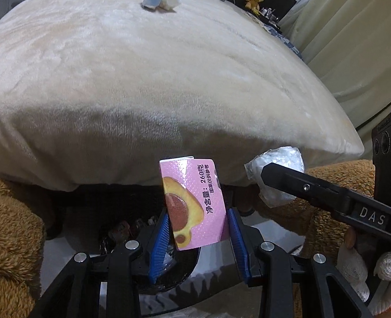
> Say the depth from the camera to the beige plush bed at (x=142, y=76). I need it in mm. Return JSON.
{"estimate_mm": 150}
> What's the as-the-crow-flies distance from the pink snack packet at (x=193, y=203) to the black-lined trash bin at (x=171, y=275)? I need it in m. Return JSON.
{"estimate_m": 0.392}
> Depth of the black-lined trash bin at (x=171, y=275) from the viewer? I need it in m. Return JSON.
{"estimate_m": 0.387}
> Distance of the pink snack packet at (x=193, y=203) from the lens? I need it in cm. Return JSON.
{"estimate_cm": 11.2}
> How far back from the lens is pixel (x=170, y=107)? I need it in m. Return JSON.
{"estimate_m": 0.160}
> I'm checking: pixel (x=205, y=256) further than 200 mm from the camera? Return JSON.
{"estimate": true}
